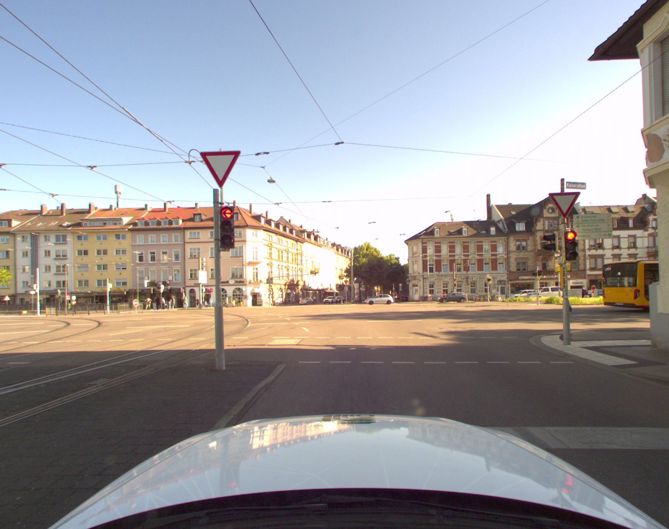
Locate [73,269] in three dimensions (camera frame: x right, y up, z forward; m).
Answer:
(-47.21, -1.03, 60.15)

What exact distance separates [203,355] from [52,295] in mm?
71983

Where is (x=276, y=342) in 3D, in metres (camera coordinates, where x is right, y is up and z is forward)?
(-1.72, -2.32, 9.53)

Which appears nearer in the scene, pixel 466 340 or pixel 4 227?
pixel 466 340

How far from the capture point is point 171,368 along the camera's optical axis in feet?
20.9

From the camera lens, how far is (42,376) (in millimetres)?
6022

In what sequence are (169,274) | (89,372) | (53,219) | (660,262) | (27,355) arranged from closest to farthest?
1. (89,372)
2. (660,262)
3. (27,355)
4. (169,274)
5. (53,219)

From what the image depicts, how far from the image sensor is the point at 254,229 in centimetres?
5998

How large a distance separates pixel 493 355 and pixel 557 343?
2.88 meters

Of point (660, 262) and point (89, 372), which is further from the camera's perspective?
point (660, 262)

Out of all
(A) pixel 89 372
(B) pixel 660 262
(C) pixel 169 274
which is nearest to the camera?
(A) pixel 89 372

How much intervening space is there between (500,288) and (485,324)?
159 feet

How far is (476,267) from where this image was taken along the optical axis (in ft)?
187

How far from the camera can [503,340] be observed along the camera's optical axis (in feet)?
31.6

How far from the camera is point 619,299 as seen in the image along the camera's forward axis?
1956cm

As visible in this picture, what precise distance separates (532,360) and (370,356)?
11.8 ft

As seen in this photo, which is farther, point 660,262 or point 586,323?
point 586,323

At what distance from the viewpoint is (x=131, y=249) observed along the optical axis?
6004 cm

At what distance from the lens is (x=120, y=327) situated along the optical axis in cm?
1632

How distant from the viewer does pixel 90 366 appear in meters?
6.86

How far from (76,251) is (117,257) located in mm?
7863

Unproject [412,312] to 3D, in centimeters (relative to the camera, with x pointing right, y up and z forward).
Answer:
(547, -336, 2207)

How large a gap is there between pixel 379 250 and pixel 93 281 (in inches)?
2158
